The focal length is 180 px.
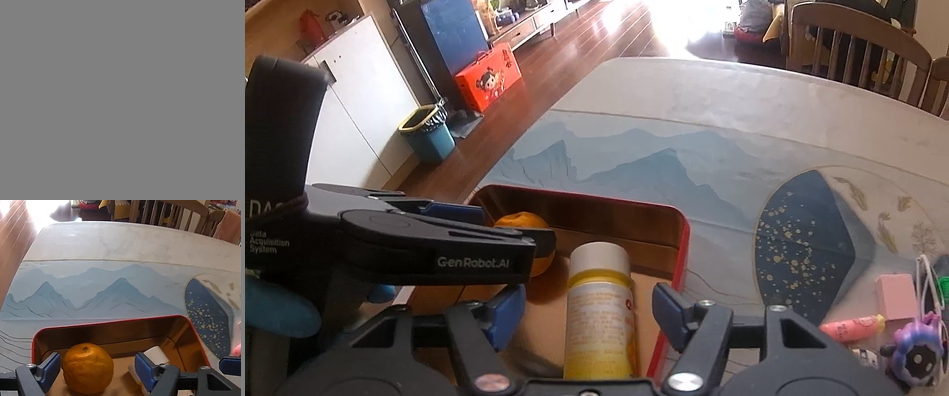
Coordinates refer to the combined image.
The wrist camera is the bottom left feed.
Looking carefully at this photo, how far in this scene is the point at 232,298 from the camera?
1.223 ft

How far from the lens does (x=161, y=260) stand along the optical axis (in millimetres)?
405

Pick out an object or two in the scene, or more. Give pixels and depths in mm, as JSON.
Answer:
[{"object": "table", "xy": [124, 251], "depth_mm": 402}, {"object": "orange", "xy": [88, 368], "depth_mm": 160}, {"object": "red-rimmed tin", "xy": [185, 344], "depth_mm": 224}]

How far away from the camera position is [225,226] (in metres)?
0.925

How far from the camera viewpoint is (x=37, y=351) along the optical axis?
0.166 meters

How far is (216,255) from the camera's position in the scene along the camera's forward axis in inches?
19.45

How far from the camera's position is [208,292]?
365mm

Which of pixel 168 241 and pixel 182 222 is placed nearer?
pixel 168 241

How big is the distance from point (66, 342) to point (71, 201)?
8.890 feet

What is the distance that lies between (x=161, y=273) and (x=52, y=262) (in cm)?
22.0

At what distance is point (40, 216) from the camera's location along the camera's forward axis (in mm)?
2171

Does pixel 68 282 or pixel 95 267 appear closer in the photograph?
pixel 68 282

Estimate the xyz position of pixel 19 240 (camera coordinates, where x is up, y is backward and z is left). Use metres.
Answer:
(0.648, -1.709, 1.068)

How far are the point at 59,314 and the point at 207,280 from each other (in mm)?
330

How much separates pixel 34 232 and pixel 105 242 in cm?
182.8

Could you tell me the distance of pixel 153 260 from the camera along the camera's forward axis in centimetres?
39.9

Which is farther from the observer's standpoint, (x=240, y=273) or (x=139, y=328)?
(x=240, y=273)

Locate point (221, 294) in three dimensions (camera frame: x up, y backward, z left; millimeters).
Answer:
(12, -372, -231)
